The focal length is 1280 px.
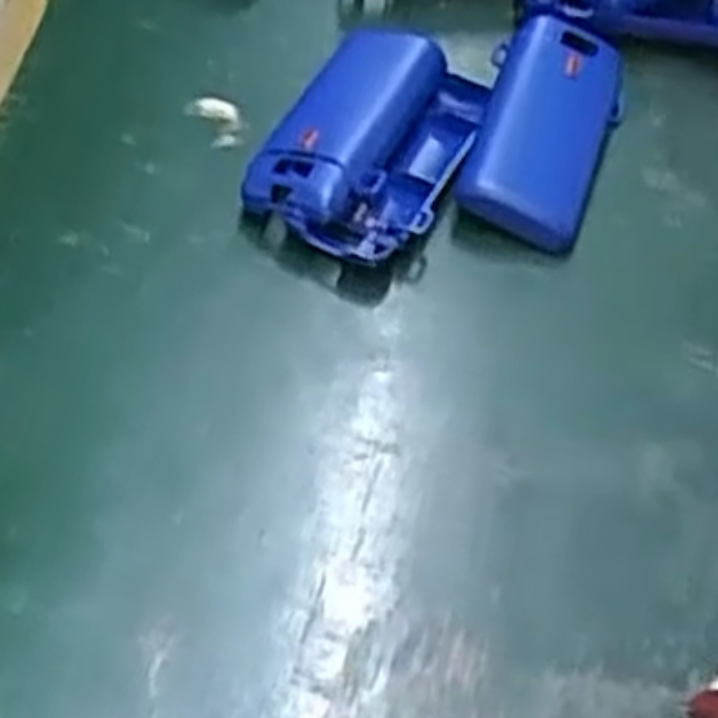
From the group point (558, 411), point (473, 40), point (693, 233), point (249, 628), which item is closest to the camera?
point (249, 628)

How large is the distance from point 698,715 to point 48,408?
20.7cm

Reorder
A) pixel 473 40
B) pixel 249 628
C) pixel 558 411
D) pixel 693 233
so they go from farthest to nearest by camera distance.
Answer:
pixel 473 40
pixel 693 233
pixel 558 411
pixel 249 628

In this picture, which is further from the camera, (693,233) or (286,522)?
(693,233)

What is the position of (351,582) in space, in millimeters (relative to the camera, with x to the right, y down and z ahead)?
(-3, 64, 378)

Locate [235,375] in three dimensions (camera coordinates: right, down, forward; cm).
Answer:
(-4.0, 0.5, 41.1)

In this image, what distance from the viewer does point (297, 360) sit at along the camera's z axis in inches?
16.37

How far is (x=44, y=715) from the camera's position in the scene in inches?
13.86

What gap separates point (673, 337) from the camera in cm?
43.0

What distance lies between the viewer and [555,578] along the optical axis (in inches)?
15.06

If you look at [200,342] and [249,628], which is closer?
[249,628]

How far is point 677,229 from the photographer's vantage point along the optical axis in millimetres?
452

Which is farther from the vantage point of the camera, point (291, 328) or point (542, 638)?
point (291, 328)

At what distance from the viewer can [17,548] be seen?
1.237ft

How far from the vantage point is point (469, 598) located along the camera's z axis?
37.8cm

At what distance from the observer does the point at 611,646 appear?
1.221 feet

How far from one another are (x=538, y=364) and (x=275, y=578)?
0.366ft

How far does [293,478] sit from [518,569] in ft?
0.234

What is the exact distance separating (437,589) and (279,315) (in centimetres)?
10.5

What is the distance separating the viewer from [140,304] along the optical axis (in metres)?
0.423

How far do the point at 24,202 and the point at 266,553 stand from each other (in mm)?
156

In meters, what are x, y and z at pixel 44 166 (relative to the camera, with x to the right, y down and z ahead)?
(-0.114, -0.070, 0.452)

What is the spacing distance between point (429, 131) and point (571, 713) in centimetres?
21.1
